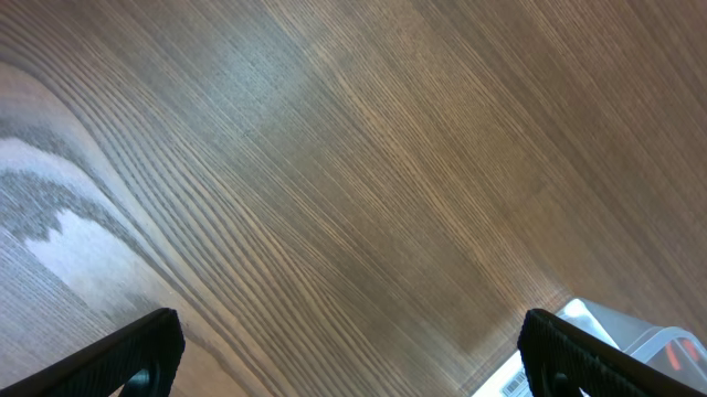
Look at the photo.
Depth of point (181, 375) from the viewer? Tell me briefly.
The z-distance from the camera to point (181, 375) is 304 millimetres.
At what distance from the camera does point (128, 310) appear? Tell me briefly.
Along the camera's viewing axis, point (128, 310) is 293 millimetres out.
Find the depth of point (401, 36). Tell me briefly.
Point (401, 36) appears at a camera distance of 307 millimetres.
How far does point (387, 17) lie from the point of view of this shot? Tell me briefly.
Point (387, 17) sits 304 millimetres from the camera.
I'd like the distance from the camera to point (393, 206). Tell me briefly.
From where the picture was taken, point (393, 206) is about 319 millimetres away.
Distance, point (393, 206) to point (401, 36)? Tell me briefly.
Measured in 3D, the distance from point (393, 206) to point (401, 36) is 147 millimetres.
